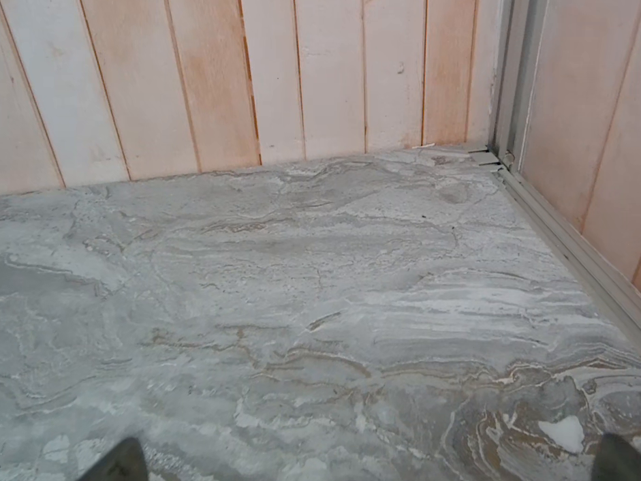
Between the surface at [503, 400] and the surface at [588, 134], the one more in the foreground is the surface at [503, 400].
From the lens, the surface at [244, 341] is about 304mm away.
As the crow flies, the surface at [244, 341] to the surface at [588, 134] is 342mm.
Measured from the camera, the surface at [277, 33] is 441mm away.
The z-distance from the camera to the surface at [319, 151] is 504mm.
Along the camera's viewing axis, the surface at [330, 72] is 462mm out.
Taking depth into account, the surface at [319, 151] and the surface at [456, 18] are 194mm apart.
